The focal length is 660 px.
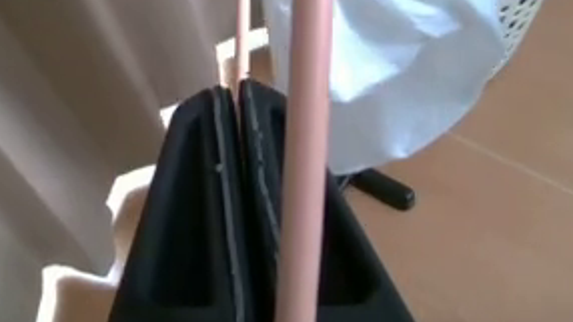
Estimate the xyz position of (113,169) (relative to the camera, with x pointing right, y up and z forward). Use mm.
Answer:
(-340, -14, 1257)

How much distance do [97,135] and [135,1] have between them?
0.824 feet

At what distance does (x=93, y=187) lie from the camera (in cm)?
116.5

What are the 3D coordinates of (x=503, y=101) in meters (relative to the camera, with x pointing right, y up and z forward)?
(0.408, 0.118, 1.345)

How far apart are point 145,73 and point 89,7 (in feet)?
1.079

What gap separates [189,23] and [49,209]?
421 mm

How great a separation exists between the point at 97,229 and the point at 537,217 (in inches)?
30.37

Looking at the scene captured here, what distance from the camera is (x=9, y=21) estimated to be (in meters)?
0.859

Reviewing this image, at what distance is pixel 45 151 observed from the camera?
3.133ft

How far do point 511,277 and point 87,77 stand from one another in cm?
77.9

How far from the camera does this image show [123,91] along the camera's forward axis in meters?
1.071

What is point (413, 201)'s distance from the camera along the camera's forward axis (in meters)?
1.259

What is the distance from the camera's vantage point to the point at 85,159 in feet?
3.730

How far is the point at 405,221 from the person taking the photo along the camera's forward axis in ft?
4.088

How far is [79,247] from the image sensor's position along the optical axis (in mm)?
1081

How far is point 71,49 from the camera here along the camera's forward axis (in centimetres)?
94.4

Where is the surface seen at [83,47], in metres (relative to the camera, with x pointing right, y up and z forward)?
(-0.304, 0.172, 0.948)

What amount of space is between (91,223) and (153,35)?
350mm
